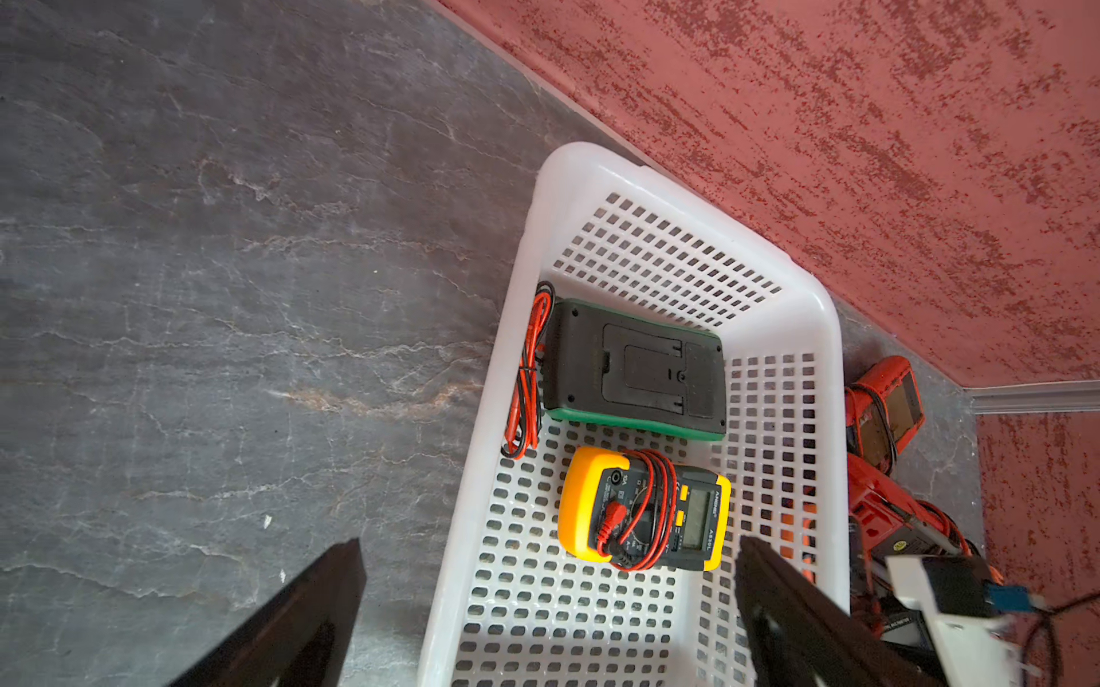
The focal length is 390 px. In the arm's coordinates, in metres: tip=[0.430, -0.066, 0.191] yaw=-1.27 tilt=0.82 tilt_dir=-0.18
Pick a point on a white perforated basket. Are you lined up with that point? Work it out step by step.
White perforated basket: at (522, 297)
Going straight down, the gripper lands at: (469, 512)
Offset right in the picture ≈ 0.022 m
Offset up in the picture ≈ 0.089 m
Picture right, in the arm's axes = (cos(yaw), sin(yaw)) = (cos(-1.27), sin(-1.27)) = (0.296, -0.955)
Picture up, in the arm's axes = (-sin(yaw), cos(yaw)) = (0.955, 0.296)
Move = offset right * picture right + offset up * picture up = 0.022 * (0.296, -0.955) + 0.089 * (0.955, 0.296) = (0.092, 0.005) m
Target = tip + move = (0.430, -0.066) + (0.092, 0.005) = (0.522, -0.061) m
Length of the move = sqrt(0.092^2 + 0.005^2) = 0.092 m
Lined up (within 0.02 m)? 0.092 >= 0.02, so no
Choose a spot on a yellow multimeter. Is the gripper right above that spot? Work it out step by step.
Yellow multimeter: at (645, 514)
Going straight down, the gripper lands at: (469, 512)
Offset right in the picture ≈ 0.132 m
Offset up in the picture ≈ -0.018 m
Picture right, in the arm's axes = (cos(yaw), sin(yaw)) = (cos(-1.27), sin(-1.27)) = (0.296, -0.955)
Picture up, in the arm's axes = (-sin(yaw), cos(yaw)) = (0.955, 0.296)
Move = offset right * picture right + offset up * picture up = 0.132 * (0.296, -0.955) + (-0.018) * (0.955, 0.296) = (0.022, -0.131) m
Target = tip + move = (0.430, -0.066) + (0.022, -0.131) = (0.452, -0.197) m
Length of the move = sqrt(0.022^2 + (-0.131)^2) = 0.133 m
Lined up (within 0.02 m)? 0.133 >= 0.02, so no
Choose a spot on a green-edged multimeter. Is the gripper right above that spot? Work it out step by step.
Green-edged multimeter: at (636, 368)
Going straight down, the gripper lands at: (469, 512)
Offset right in the picture ≈ 0.138 m
Offset up in the picture ≈ 0.074 m
Picture right, in the arm's axes = (cos(yaw), sin(yaw)) = (cos(-1.27), sin(-1.27)) = (0.296, -0.955)
Picture up, in the arm's axes = (-sin(yaw), cos(yaw)) = (0.955, 0.296)
Move = offset right * picture right + offset up * picture up = 0.138 * (0.296, -0.955) + 0.074 * (0.955, 0.296) = (0.112, -0.110) m
Target = tip + move = (0.430, -0.066) + (0.112, -0.110) = (0.542, -0.176) m
Length of the move = sqrt(0.112^2 + (-0.110)^2) = 0.157 m
Lined up (within 0.02 m)? 0.157 >= 0.02, so no
